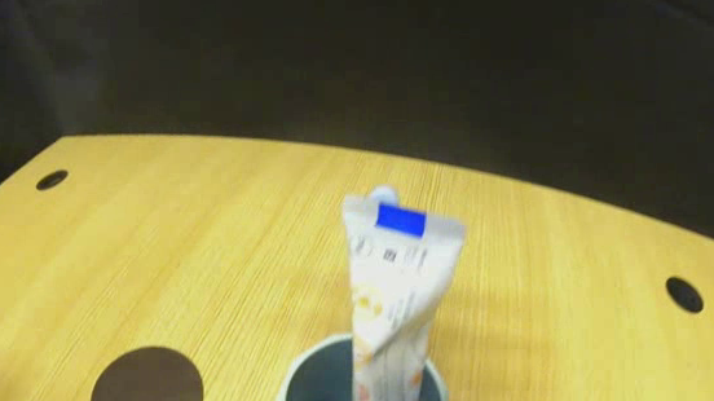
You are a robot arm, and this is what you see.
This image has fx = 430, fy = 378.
The estimated distance from the dark round coaster near column 145, row 397 to the wooden table near column 577, row 375 is 0.320 metres.
Along the camera's viewing axis, the wooden table near column 577, row 375 is 0.251 metres out.
Looking at pixel column 123, row 57 and the dark round coaster near column 145, row 397, the one further back is pixel column 123, row 57.
Of pixel column 40, row 241 and pixel column 62, row 151, the camera is farther from pixel column 62, row 151.
From pixel column 62, row 151 to pixel column 123, row 57 it is 0.246 metres.
Measured from the camera, pixel column 590, row 136 is 0.400 metres away.
In this image, the depth of pixel column 351, row 126 is roughly 0.491 metres.
Pixel column 247, row 378 sits 0.251 metres from the camera.
